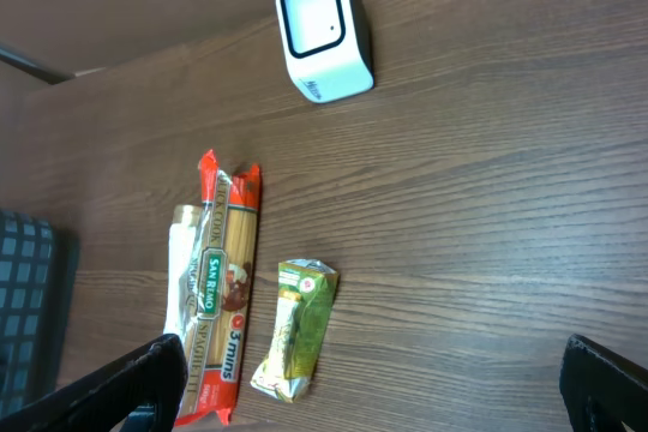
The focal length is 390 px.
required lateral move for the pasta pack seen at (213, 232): Left
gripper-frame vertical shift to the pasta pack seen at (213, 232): Down 0.133 meters
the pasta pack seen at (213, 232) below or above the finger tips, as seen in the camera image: Above
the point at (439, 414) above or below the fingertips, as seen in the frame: Below
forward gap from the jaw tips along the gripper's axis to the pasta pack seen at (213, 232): 0.324 meters
